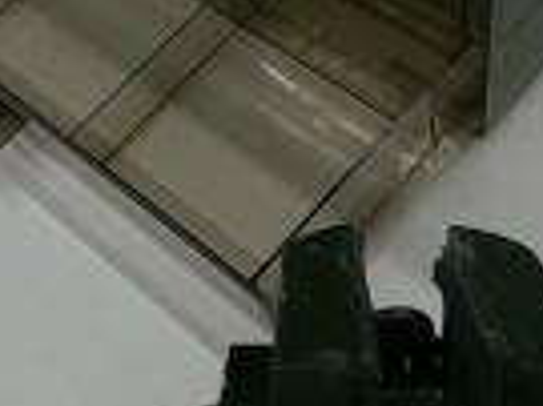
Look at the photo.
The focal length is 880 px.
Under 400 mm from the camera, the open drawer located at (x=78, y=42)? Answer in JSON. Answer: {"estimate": true}
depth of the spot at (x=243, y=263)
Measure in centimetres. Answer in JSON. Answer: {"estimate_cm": 23}
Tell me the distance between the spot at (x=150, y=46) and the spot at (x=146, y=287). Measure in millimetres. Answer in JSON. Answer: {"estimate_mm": 79}
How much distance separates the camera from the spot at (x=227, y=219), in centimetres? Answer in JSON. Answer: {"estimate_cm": 23}
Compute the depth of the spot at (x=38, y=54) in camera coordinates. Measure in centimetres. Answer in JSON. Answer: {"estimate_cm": 27}
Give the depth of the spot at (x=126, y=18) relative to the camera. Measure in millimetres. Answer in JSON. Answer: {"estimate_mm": 275}
